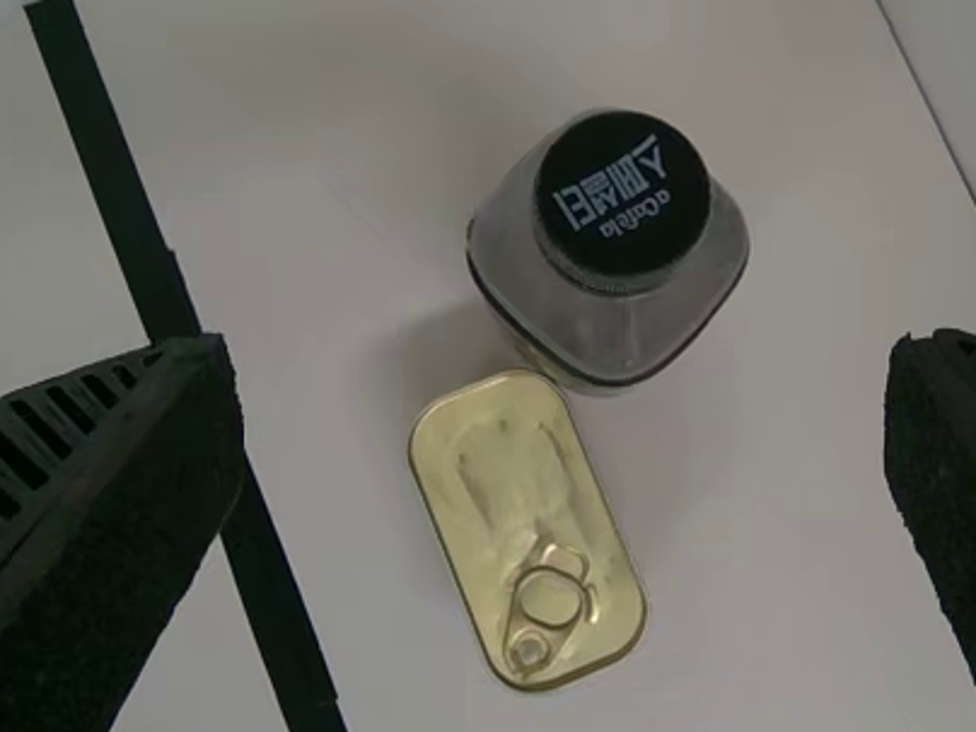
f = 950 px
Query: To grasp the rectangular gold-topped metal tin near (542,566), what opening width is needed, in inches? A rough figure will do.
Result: around 2 inches
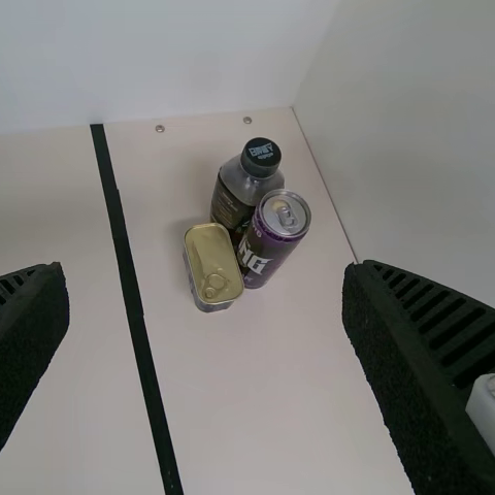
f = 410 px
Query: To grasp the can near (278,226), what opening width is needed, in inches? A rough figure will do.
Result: around 2 inches
